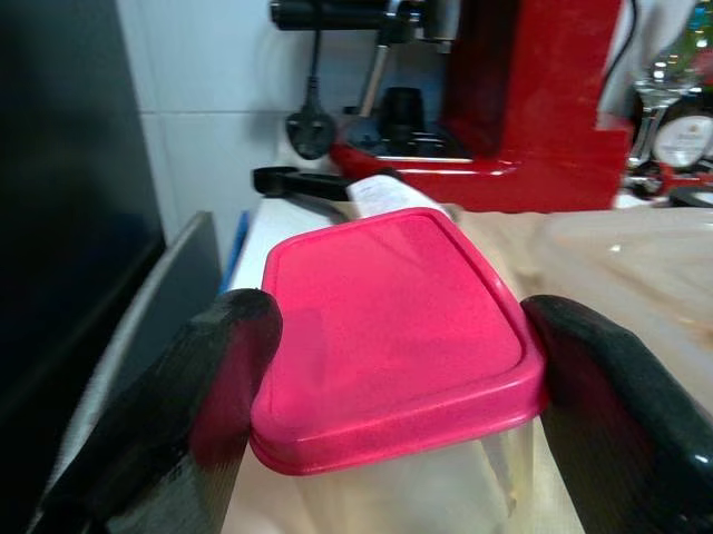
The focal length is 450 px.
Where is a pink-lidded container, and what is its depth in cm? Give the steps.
Location: (399, 399)
Edges: (267, 371), (543, 371)
Span in pixels = 543 − 267 = 276 px
True span ≈ 5.7 cm
Depth = focal length × true span / span in pixels = 450 × 5.7 / 276 = 9.3 cm
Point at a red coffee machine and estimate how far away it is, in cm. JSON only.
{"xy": [516, 144], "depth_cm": 36.1}
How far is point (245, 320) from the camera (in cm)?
8.4
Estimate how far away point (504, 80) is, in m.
0.35
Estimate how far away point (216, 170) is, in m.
0.54
